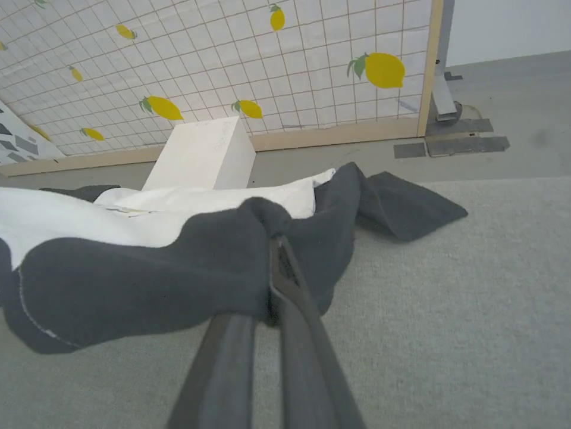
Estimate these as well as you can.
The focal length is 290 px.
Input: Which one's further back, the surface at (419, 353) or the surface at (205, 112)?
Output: the surface at (205, 112)
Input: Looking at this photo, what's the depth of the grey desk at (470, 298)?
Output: 8 in
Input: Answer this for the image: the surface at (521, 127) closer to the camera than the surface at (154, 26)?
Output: nope
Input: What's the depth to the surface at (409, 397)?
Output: 7 in
